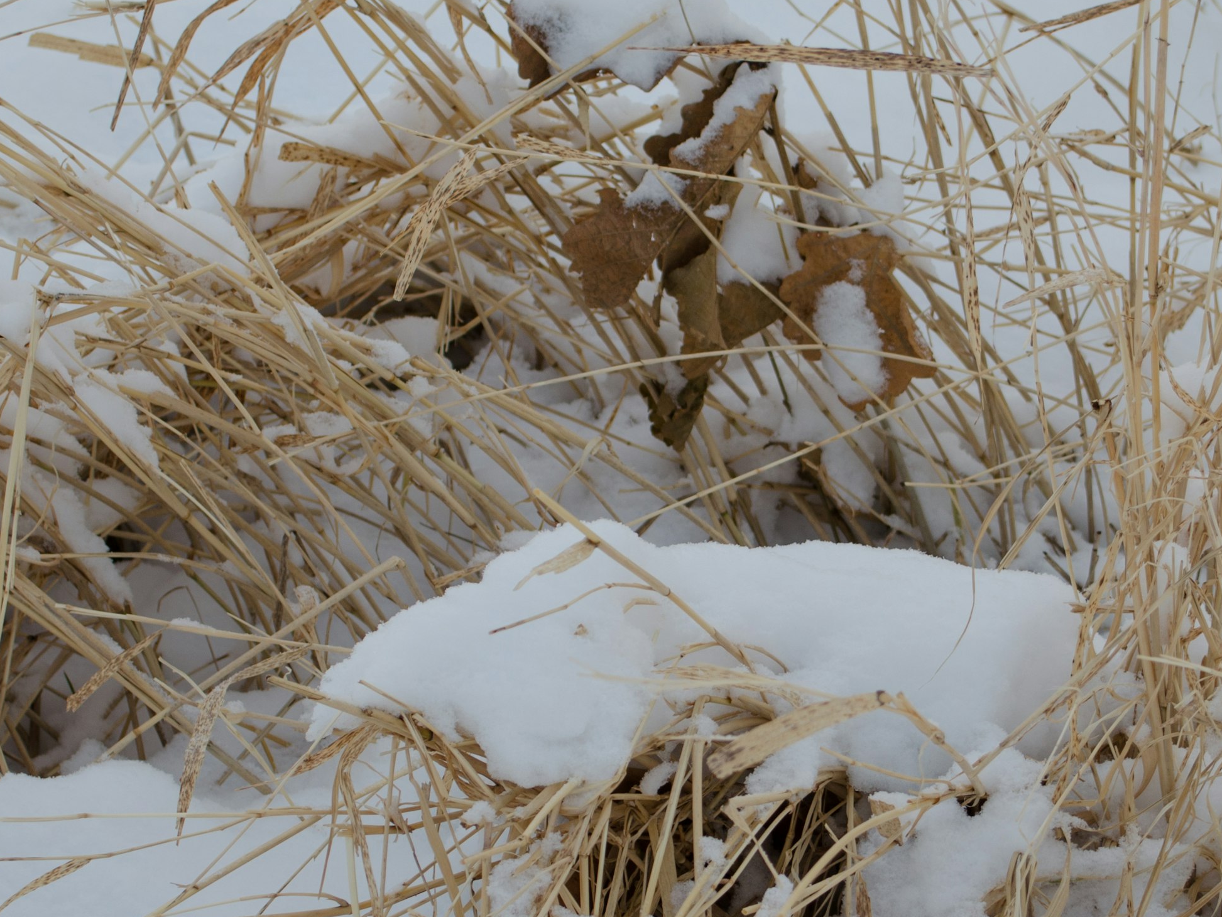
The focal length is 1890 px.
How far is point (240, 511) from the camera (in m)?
1.147
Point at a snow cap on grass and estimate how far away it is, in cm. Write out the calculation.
Location: (672, 603)
Opposite edges: (325, 682), (1070, 647)
Size in the image = √((1070 − 325)² + (682 − 647)²) = 746 px
True size ≈ 33.4 cm
Distance from the camera = focal length × true size ÷ size in the image = 1890 × 33.4 ÷ 746 = 84.6 cm
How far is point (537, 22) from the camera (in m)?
1.036
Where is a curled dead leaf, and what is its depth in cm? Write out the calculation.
Location: (670, 190)
Opposite edges: (583, 298), (766, 70)
Size in the image = √((766 − 583)² + (298 − 70)²) = 292 px
True size ≈ 16.2 cm
Distance from the camera = focal length × true size ÷ size in the image = 1890 × 16.2 ÷ 292 = 104.9 cm
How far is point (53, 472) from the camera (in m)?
1.080
